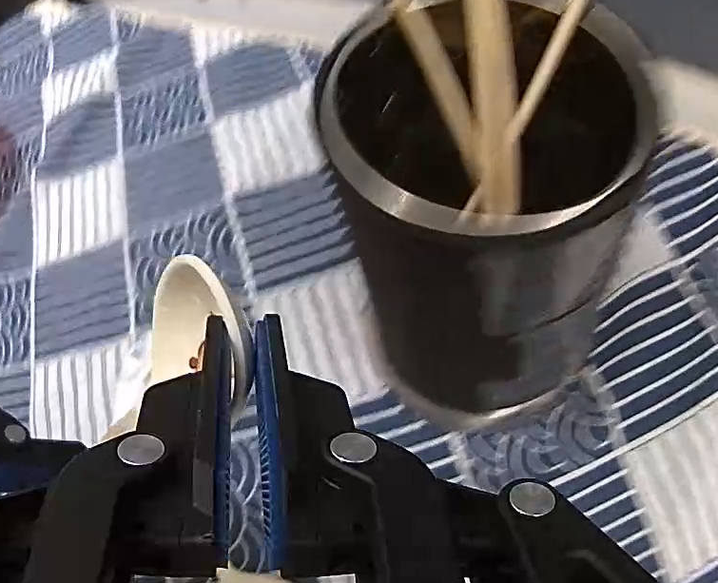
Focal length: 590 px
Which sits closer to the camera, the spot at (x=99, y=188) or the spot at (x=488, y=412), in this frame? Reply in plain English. Between the spot at (x=99, y=188) and the spot at (x=488, y=412), the one that comes first in depth is the spot at (x=488, y=412).
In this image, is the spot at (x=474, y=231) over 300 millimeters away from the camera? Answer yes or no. no
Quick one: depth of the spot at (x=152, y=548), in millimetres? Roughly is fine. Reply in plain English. The distance from the camera to the spot at (x=152, y=548) is 67 millimeters.
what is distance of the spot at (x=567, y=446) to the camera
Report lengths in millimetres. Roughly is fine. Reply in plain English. Along the camera's viewing axis, the spot at (x=567, y=446) is 260 millimeters out.
